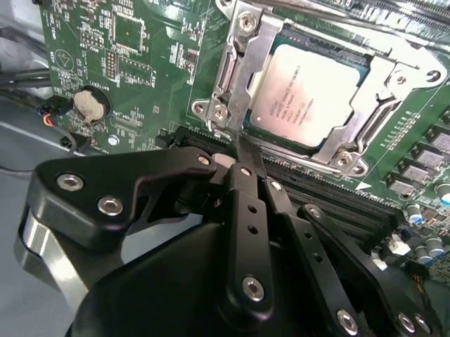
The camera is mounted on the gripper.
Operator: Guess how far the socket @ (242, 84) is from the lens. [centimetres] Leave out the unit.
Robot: 13.6
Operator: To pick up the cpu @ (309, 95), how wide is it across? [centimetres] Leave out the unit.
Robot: 4.5
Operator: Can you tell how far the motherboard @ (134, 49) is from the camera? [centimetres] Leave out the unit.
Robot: 14.7
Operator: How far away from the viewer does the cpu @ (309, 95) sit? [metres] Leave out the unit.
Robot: 0.130
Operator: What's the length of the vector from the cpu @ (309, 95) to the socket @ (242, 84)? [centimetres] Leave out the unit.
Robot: 3.2
